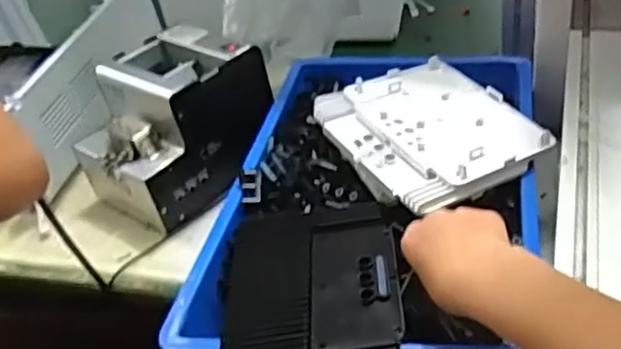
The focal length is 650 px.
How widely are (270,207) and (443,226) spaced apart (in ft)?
0.679

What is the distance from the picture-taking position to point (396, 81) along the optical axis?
2.207 ft

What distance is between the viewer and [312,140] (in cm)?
67.6

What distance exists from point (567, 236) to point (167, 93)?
41.7 cm

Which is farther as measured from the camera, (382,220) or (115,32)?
(115,32)

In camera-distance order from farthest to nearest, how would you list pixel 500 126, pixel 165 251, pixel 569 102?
pixel 165 251, pixel 500 126, pixel 569 102

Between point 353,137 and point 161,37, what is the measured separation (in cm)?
27.7

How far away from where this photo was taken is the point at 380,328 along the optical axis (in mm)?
476

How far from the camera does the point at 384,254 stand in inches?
20.76

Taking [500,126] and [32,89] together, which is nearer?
[500,126]

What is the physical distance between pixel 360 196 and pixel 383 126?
75 millimetres

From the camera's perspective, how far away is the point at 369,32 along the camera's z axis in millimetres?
980

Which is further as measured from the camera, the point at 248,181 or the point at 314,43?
the point at 314,43

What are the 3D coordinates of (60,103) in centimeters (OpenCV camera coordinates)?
(-27.4, -7.9, 80.0)

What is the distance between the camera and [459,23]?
1.047m

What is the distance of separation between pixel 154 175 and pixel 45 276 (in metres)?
0.153

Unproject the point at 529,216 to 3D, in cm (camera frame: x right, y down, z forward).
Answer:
(18.8, 3.7, 54.1)

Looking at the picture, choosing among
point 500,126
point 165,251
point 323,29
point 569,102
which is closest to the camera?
point 569,102

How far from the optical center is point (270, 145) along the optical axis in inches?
26.86

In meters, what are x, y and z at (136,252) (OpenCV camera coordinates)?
(-0.175, 0.081, 0.718)

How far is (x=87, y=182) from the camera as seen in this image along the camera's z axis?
2.652 ft

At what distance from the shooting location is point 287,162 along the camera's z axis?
2.148 feet

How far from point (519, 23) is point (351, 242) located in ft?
1.266
